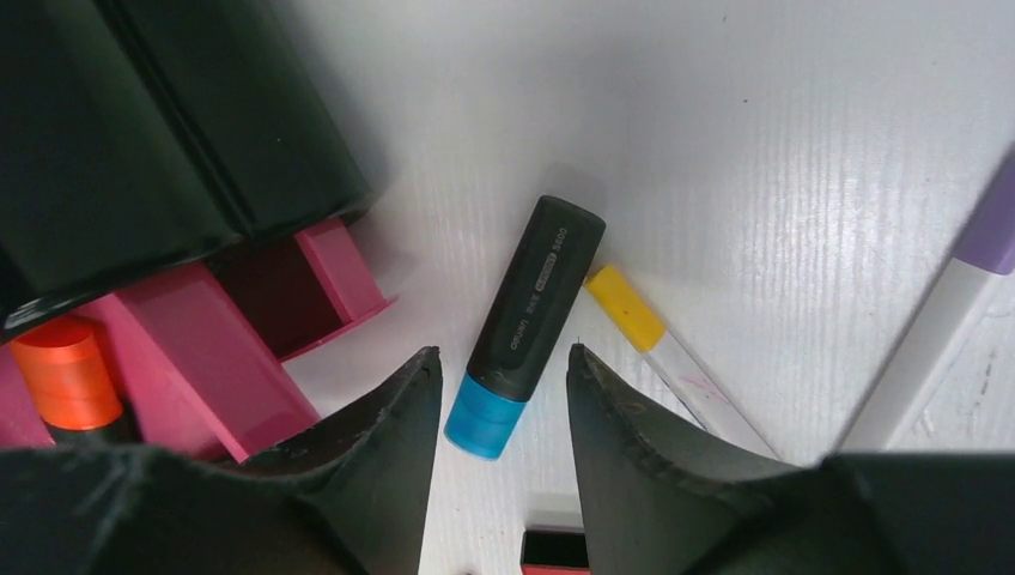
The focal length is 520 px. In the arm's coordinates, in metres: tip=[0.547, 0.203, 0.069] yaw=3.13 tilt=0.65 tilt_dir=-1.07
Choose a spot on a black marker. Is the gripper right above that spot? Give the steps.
Black marker: at (558, 244)
Spot straight below the gripper: (537, 316)
Offset right in the image ≈ 0.008 m
Offset up in the image ≈ 0.026 m
Image right, in the arm's axes = (cos(yaw), sin(yaw)) = (cos(3.13), sin(3.13)) = (-1.000, 0.012)
Image up, in the arm's axes = (-sin(yaw), cos(yaw)) = (-0.012, -1.000)
Move = offset right × image right + offset up × image up = 0.008 × (-1.000, 0.012) + 0.026 × (-0.012, -1.000) = (-0.008, -0.026) m
New position = tip + move = (0.547, 0.203) + (-0.008, -0.026) = (0.539, 0.177) m
Distance to move = √((-0.008)² + (-0.026)²) = 0.027 m
Lined up (within 0.02 m)? 0.027 ≥ 0.02, so no
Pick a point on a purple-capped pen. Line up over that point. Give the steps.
Purple-capped pen: at (982, 264)
Spot straight below the gripper: (537, 316)
Offset right in the image ≈ 0.121 m
Offset up in the image ≈ 0.027 m
Image right, in the arm's axes = (cos(yaw), sin(yaw)) = (cos(3.13), sin(3.13)) = (-1.000, 0.012)
Image up, in the arm's axes = (-sin(yaw), cos(yaw)) = (-0.012, -1.000)
Move = offset right × image right + offset up × image up = 0.121 × (-1.000, 0.012) + 0.027 × (-0.012, -1.000) = (-0.121, -0.026) m
New position = tip + move = (0.547, 0.203) + (-0.121, -0.026) = (0.426, 0.177) m
Distance to move = √((-0.121)² + (-0.026)²) = 0.124 m
Lined up before moving (within 0.02 m)? 0.124 ≥ 0.02, so no
